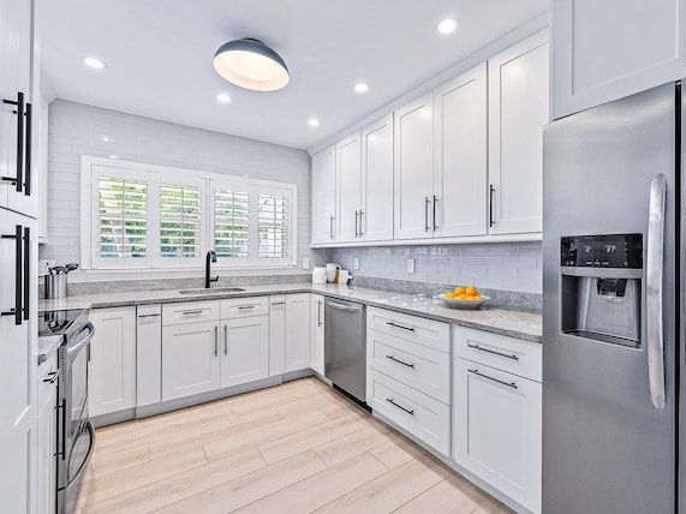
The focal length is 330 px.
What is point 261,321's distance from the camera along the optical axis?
320cm

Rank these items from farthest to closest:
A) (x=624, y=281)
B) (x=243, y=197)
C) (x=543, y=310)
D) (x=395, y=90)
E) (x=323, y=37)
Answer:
(x=243, y=197) → (x=395, y=90) → (x=323, y=37) → (x=543, y=310) → (x=624, y=281)

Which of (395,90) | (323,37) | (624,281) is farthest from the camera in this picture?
(395,90)

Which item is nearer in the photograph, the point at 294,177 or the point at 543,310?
the point at 543,310

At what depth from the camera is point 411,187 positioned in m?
2.70

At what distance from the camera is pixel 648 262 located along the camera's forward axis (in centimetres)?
104

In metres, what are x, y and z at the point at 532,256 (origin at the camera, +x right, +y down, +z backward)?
(1.28, 0.00, -2.20)

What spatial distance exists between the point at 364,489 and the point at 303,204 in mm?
3093

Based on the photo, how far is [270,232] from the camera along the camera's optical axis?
3.93 meters

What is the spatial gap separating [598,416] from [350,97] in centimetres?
265

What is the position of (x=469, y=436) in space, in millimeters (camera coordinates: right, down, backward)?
(699, 993, -1821)

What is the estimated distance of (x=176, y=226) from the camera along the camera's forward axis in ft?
11.0

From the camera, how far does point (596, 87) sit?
4.10ft

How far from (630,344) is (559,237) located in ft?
1.48

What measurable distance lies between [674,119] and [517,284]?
142cm

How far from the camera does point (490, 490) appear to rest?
177cm

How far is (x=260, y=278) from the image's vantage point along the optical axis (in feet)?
12.6

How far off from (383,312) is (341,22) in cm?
186

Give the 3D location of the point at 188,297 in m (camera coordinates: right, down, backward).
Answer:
(-1.29, 0.34, -2.85)

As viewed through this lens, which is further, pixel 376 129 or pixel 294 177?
pixel 294 177

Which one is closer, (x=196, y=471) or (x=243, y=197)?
(x=196, y=471)

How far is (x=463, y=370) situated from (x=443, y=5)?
6.47 ft

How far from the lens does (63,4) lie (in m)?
1.81
